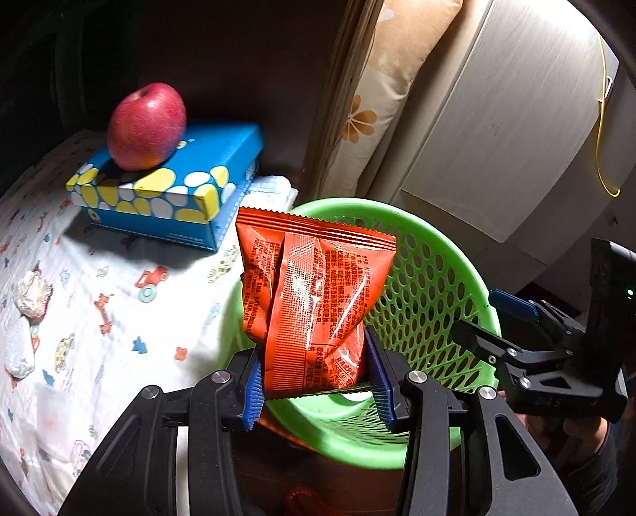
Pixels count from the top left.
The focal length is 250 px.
Q1. Work out how far point (194, 308) is from point (426, 391). Answer in cm. Return JSON.
A1. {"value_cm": 20.6}

Q2. Give me the depth of point (326, 398). Answer in cm. Return JSON.
A2. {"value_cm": 35.9}

Q3. In this picture, how far from the camera is point (456, 181) (cm)? Return JSON.
A3. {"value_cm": 48.4}

